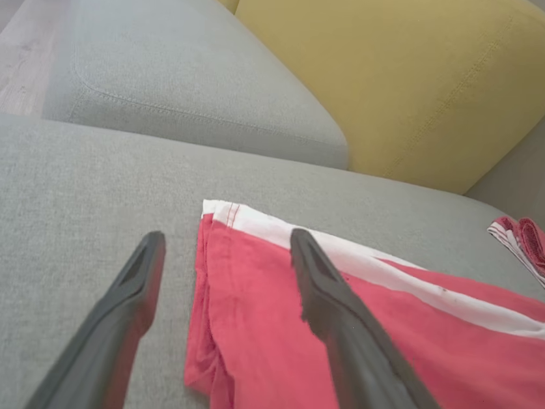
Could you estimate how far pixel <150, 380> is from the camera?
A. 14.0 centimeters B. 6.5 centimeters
A. 14.0 centimeters
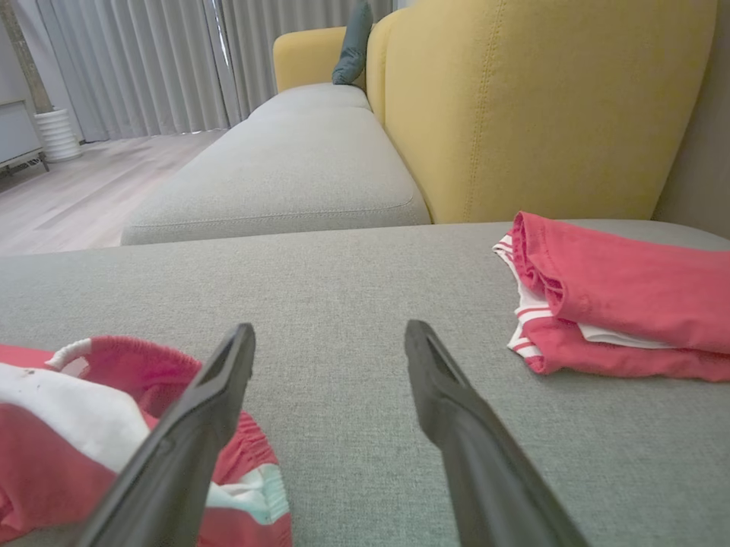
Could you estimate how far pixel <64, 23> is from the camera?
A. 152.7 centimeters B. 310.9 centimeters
B. 310.9 centimeters
